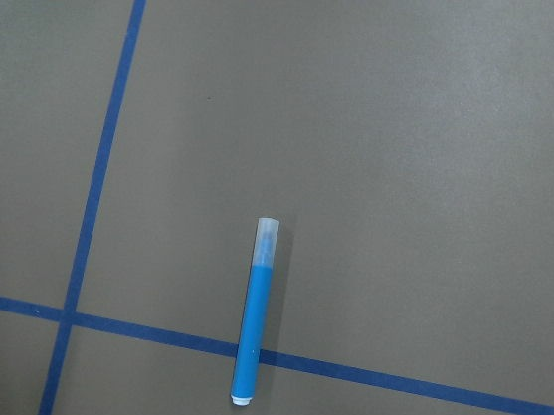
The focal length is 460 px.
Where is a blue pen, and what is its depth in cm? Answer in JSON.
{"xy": [246, 365], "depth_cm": 32.2}
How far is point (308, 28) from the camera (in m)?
0.365
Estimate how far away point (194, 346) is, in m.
0.339
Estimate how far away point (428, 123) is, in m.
0.348
